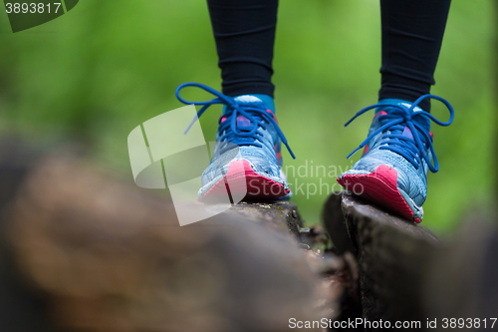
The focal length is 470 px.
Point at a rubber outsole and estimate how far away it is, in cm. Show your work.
Position in the image: (244, 185)
Edge pixels: (199, 196), (288, 188)
Span in pixels = √((288 - 199)² + (196 - 188)²) = 89 px
Real span ≈ 9.3 cm
Depth = focal length · real span / span in pixels = 470 · 9.3 / 89 = 49.1 cm
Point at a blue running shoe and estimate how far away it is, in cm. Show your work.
Position in the image: (396, 157)
Edge pixels: (383, 205), (420, 97)
Span in pixels = √((420 - 383)² + (205 - 97)²) = 114 px
Real span ≈ 12.4 cm
Depth = focal length · real span / span in pixels = 470 · 12.4 / 114 = 51.1 cm
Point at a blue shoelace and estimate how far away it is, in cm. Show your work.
Position in the image: (231, 119)
Edge pixels: (176, 89), (295, 158)
Span in pixels = √((295 - 176)² + (158 - 89)²) = 138 px
Real span ≈ 16.5 cm
Depth = focal length · real span / span in pixels = 470 · 16.5 / 138 = 56.2 cm
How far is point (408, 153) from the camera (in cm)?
52.3
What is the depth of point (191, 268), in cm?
30.9
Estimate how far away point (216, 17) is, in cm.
57.6
